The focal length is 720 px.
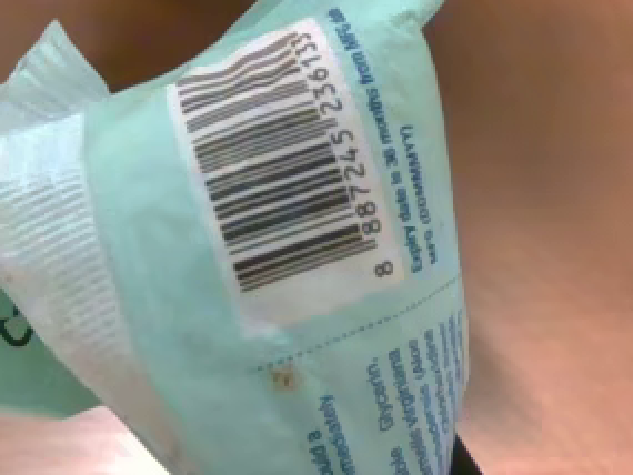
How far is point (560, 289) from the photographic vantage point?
0.144 metres

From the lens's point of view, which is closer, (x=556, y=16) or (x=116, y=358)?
(x=116, y=358)

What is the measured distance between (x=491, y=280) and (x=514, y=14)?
0.051 m

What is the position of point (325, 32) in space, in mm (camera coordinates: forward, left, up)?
(67, -1, 19)

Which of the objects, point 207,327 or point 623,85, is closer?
point 207,327

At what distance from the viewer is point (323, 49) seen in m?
0.066

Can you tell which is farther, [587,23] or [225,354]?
[587,23]

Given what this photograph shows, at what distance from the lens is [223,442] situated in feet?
0.207

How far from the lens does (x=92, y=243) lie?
6.4 centimetres

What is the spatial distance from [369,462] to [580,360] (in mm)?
97

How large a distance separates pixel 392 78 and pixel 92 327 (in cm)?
3.5

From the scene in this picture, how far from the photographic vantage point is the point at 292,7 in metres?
0.074

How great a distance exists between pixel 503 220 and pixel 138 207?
3.66 inches

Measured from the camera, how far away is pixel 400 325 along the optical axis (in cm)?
6.5

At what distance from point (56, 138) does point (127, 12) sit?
67 millimetres

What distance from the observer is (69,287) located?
0.211 ft

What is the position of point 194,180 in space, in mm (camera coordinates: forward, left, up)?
(63, 11, 5)

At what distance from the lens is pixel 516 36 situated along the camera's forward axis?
134 millimetres

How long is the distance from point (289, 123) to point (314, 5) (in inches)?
0.66

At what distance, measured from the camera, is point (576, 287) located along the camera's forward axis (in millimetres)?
145

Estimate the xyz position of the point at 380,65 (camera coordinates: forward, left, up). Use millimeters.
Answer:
(67, -6, 16)
